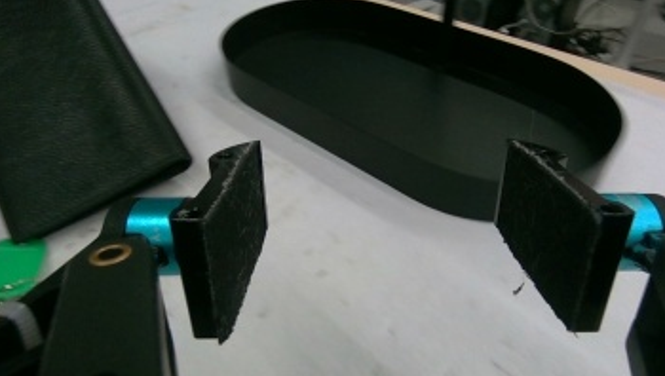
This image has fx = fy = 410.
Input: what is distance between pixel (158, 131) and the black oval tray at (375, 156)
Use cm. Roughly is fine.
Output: 12
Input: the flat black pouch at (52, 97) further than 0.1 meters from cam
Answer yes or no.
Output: Yes
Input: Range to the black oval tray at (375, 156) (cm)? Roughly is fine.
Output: 23
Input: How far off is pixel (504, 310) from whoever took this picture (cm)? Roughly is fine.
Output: 18
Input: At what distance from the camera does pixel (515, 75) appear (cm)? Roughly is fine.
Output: 31
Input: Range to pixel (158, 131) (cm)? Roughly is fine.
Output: 24
